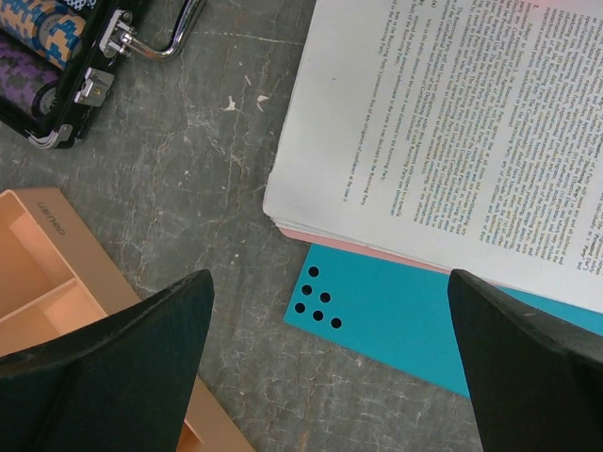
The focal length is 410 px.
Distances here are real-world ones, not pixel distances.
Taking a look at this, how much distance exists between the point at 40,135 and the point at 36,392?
311 mm

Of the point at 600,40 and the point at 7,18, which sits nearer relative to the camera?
the point at 600,40

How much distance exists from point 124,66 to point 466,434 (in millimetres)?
403

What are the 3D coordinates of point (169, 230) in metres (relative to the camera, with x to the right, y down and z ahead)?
(-0.108, 0.004, 0.346)

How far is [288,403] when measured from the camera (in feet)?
1.143

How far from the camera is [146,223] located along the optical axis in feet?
1.147

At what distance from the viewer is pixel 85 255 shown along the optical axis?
340 millimetres

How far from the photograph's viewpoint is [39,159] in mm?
362

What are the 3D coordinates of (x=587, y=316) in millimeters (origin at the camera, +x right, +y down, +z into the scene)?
(202, 64, 269)

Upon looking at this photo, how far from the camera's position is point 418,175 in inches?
11.11

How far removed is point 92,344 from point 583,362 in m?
0.092

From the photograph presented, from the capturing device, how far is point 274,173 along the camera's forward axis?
0.301 metres

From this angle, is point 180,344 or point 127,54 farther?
point 127,54

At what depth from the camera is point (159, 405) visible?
4.16 inches

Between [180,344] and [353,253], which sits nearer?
[180,344]

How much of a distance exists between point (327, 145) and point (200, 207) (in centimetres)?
11.8

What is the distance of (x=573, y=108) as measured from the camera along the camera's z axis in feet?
0.846

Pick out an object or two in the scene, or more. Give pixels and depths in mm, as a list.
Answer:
- bare desk (212, 188): 332 mm
- peach file rack (85, 268): 332 mm
- blue folder (382, 320): 300 mm
